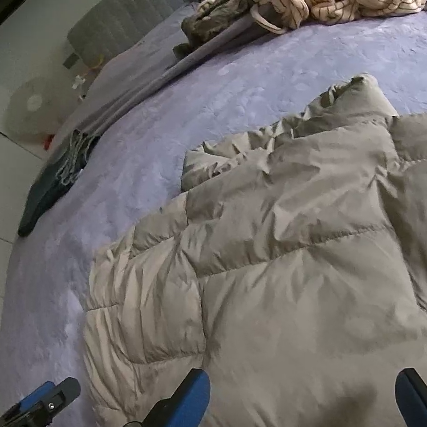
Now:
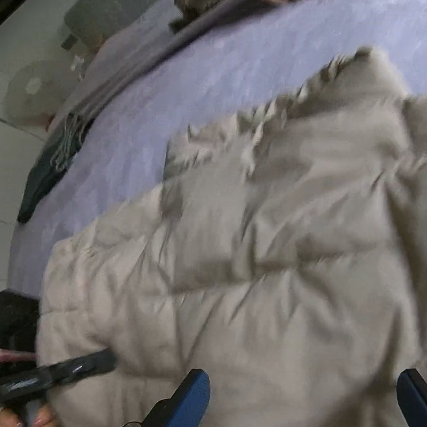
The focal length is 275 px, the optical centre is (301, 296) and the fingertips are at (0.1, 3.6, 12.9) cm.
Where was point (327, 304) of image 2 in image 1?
[335, 272]
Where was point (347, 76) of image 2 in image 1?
[343, 101]
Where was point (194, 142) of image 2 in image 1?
[210, 155]
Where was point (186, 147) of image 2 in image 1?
[204, 160]
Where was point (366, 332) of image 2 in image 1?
[370, 290]
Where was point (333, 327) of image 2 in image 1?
[341, 288]
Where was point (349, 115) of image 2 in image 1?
[347, 131]
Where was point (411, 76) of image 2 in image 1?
[397, 98]
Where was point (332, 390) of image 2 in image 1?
[342, 340]
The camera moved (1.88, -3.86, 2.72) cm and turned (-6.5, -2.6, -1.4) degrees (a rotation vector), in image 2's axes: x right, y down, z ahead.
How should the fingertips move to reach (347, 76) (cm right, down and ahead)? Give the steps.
Match in image 1: (343, 101)
Lens distortion: too large to triangulate
Depth by eye ≈ 17.9 cm
Right of the camera ≈ 3.9 cm
Down from the camera ≈ -19.1 cm
From the fingertips = (right, down, depth) - fingertips = (3.9, -19.1, 17.9) - (0.1, 3.6, 12.9) = (3.8, -22.7, 5.0) cm
Between the fingers? no
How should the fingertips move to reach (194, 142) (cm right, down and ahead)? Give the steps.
Match in image 1: (210, 155)
Lens distortion: too large to triangulate
Depth by eye ≈ 24.4 cm
Right of the camera ≈ -11.5 cm
Down from the camera ≈ -16.5 cm
From the fingertips = (right, down, depth) - fingertips = (-11.5, -16.5, 24.4) - (0.1, 3.6, 12.9) = (-11.6, -20.1, 11.5) cm
Between the fingers? no
